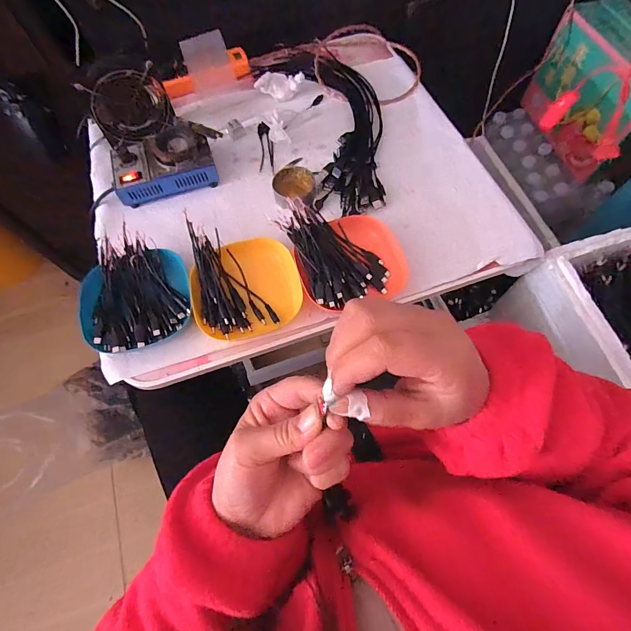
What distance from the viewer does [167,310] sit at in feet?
1.555

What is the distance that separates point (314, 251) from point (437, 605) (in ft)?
1.232

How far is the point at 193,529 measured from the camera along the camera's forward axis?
0.770 feet

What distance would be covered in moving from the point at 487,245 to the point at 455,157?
0.170 m

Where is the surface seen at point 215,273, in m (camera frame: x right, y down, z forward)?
(-0.132, -0.055, 0.483)

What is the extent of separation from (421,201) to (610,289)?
0.975ft

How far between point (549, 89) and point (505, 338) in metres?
0.988

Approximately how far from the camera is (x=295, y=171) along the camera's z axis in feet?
1.831

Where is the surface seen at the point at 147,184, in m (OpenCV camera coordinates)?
(-0.251, -0.194, 0.544)

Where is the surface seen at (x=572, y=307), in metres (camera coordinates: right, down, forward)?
(0.354, -0.011, 0.505)

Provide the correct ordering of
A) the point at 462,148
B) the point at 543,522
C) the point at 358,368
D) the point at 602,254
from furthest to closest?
the point at 462,148 → the point at 602,254 → the point at 543,522 → the point at 358,368

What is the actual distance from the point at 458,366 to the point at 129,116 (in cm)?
66.2

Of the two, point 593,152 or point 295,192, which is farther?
point 593,152

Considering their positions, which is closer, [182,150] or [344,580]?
[344,580]

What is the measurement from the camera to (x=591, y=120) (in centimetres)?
83.9

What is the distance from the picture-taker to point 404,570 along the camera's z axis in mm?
218

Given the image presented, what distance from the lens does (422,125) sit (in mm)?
621

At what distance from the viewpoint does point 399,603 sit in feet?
0.654

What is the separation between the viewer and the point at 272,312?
1.555 ft

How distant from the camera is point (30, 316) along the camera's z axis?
1260 millimetres

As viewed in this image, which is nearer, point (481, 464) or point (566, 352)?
point (481, 464)

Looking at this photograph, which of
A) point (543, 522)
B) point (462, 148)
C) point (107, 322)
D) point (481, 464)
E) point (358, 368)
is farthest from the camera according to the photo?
point (462, 148)

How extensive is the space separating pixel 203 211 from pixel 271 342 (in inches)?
9.63
